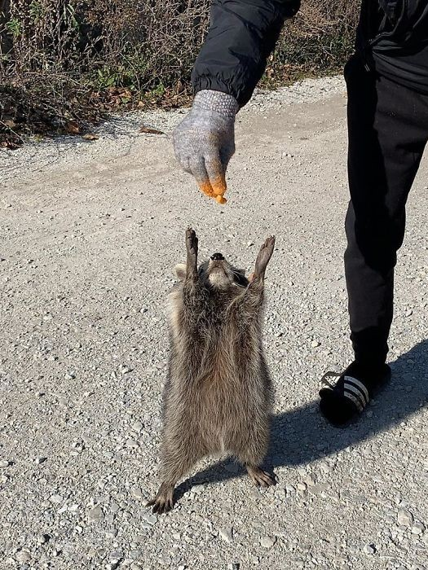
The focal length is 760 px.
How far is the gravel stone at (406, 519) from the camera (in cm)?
306.4
